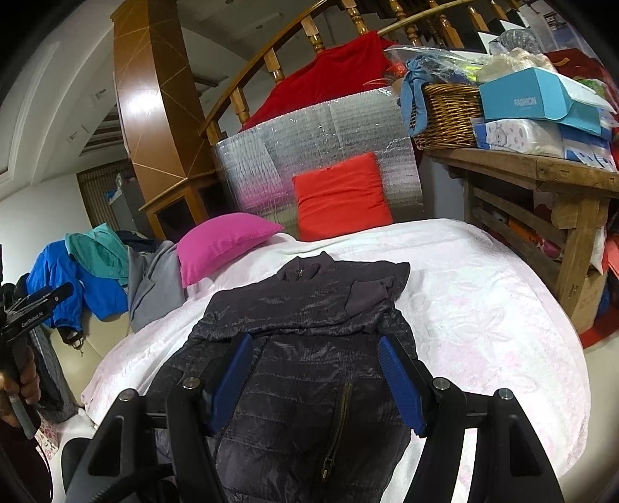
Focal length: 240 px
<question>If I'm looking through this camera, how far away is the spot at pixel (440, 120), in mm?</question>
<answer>550 millimeters</answer>
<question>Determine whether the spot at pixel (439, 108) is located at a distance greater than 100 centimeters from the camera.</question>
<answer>no</answer>
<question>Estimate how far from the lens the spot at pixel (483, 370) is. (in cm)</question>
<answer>25.2 centimeters</answer>
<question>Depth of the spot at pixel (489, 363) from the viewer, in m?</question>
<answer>0.256 meters</answer>
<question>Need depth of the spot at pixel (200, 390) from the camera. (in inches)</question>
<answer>2.8 inches</answer>
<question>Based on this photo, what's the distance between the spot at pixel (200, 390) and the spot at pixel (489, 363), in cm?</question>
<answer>36.0 centimeters</answer>
